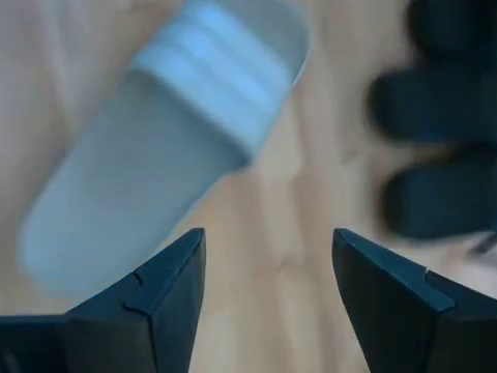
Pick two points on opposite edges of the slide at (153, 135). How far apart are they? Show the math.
Actual size: about 10.0 cm
Opposite edges: (105, 101), (217, 180)
Size in pixels = sqrt((217 - 105)^2 + (180 - 101)^2) = 137 px
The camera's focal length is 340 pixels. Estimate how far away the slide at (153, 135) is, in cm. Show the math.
Depth = focal length * actual size / size in pixels = 340 * 10.0 / 137 = 24.8 cm
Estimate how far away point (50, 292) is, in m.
0.228
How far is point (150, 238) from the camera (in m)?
0.253
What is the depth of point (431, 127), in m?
0.319
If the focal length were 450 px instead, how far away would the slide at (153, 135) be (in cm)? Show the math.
Depth = focal length * actual size / size in pixels = 450 * 10.0 / 137 = 32.8 cm
